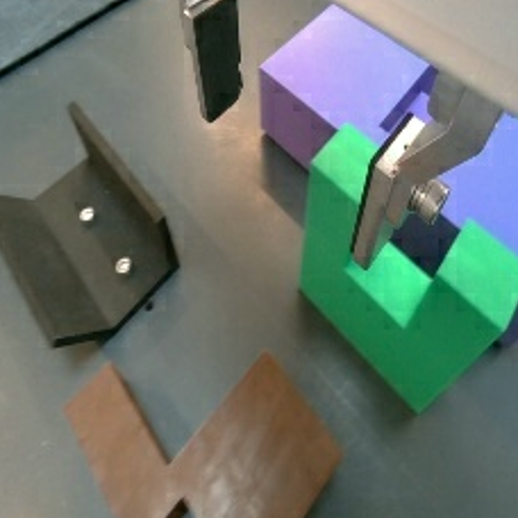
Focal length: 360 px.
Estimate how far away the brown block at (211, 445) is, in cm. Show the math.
Actual span ≈ 12.9 cm
Edges: (87, 453), (332, 438)
Span in pixels = √((332 − 87)² + (453 − 438)²) = 245 px
Distance from the camera = focal length × actual span ÷ span in pixels = 360 × 12.9 ÷ 245 = 19.0 cm
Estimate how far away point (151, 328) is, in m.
0.246
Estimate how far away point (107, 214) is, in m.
0.279
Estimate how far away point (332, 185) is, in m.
0.173
